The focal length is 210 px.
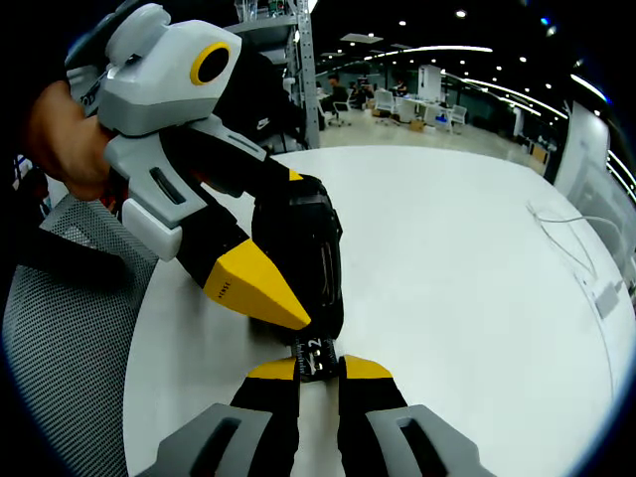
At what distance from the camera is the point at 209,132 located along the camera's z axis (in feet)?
0.37

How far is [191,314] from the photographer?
0.501 feet

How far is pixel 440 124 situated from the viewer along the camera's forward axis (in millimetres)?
3202

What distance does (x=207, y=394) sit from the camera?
4.17 inches

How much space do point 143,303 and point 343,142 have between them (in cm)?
287.0

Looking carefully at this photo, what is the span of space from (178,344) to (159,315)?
0.04 metres

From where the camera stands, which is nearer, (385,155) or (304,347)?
(304,347)

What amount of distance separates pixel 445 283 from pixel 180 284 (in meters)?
0.25

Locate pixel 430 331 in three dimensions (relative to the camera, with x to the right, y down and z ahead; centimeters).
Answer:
(8.0, 5.7, 13.1)

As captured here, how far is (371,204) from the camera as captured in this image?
24.7 cm

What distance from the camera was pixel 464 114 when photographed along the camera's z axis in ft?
9.93

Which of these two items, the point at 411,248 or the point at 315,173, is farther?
the point at 315,173

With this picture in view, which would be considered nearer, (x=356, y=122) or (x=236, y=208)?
(x=236, y=208)

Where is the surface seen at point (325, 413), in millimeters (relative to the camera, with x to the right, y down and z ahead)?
(3, 96, 99)

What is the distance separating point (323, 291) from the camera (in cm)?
10.4

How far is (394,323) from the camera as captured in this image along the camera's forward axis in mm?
140

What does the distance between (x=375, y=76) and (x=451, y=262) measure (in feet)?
18.59

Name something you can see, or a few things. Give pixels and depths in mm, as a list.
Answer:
- blade [316,354]: 110 mm
